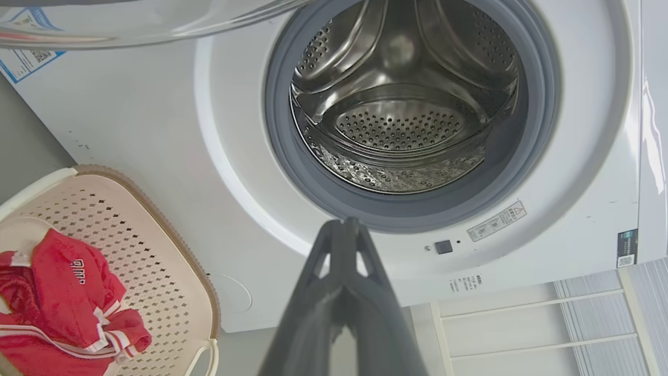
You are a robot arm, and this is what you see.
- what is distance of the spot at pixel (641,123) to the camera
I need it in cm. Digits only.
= 39
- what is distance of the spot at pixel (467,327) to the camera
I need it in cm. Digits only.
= 196
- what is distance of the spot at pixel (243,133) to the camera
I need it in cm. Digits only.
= 49
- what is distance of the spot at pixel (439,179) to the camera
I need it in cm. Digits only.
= 53
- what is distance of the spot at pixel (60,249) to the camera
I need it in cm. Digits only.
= 45
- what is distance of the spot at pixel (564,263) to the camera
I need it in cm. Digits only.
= 50
